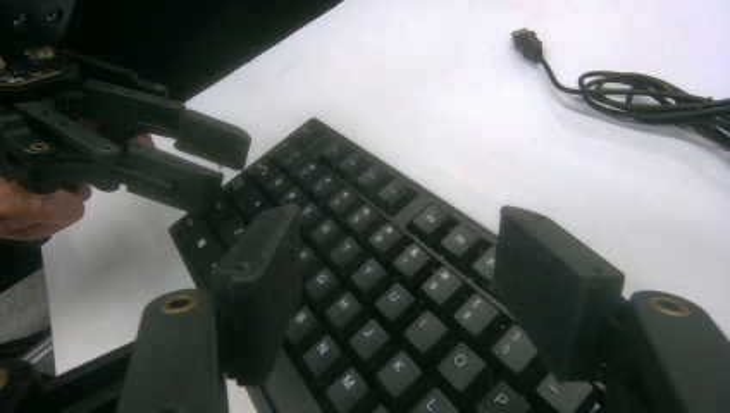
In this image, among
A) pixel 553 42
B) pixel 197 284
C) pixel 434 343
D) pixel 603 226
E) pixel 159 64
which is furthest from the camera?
pixel 159 64

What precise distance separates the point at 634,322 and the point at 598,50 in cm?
26.9

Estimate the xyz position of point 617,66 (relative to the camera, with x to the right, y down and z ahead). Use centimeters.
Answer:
(16.9, -9.4, 24.9)

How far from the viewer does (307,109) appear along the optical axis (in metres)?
0.320

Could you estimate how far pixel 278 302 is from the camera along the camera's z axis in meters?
0.081

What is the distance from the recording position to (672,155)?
0.194 meters

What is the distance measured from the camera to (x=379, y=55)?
34.4 centimetres

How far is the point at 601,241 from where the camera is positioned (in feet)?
0.578

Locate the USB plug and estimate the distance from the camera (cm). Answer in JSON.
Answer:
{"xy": [525, 42], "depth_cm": 28.1}

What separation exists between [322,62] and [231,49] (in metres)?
0.173

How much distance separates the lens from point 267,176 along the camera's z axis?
0.801 ft

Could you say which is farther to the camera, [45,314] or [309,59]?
[45,314]

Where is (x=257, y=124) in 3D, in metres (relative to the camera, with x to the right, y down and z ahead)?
(-0.093, -0.071, 0.326)

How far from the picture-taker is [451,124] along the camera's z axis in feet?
0.845

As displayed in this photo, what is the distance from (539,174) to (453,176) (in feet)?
0.157

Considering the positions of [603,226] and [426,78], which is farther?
[426,78]

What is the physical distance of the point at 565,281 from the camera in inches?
2.84

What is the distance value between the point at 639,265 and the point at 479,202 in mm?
79
